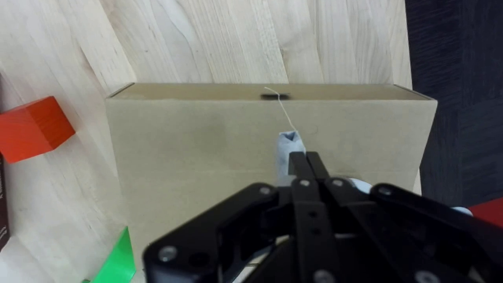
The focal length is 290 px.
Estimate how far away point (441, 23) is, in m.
1.214
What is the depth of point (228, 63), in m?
0.337
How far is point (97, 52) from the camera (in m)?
0.320
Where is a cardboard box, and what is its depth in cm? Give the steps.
Position in the image: (194, 132)
Endpoints: (119, 179), (432, 118)
Size in the image = √((432 − 119)² + (179 − 118)²) = 319 px
Real size ≈ 32.1 cm
Depth = focal length × real size / size in the image = 290 × 32.1 / 319 = 29.2 cm
